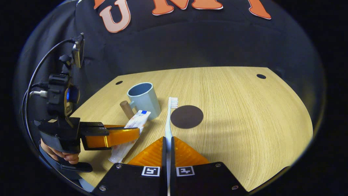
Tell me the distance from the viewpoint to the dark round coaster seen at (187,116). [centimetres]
Its depth is about 29 cm.

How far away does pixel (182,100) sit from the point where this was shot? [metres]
Pixel (182,100) sits about 0.37 m away.

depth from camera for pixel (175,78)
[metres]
Its depth is about 0.52 m.

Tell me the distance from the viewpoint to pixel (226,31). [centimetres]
I'd say 37 cm.

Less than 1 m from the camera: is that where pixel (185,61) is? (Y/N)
Y

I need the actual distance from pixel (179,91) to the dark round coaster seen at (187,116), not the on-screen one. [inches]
It comes to 6 in.

